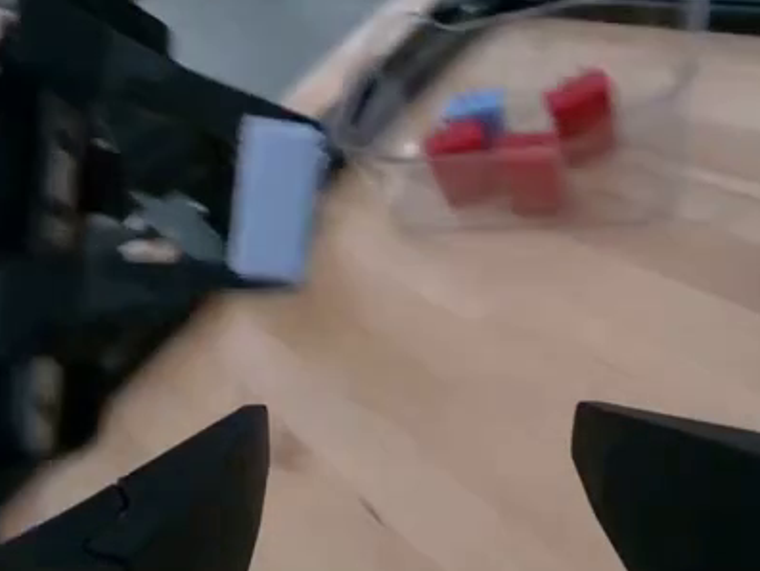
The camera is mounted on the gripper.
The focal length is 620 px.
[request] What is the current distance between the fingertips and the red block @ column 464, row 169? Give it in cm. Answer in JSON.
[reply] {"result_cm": 40.2}
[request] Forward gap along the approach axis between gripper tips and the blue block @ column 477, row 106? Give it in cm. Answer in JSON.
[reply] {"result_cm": 42.8}
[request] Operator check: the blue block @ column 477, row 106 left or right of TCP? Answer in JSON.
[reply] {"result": "right"}
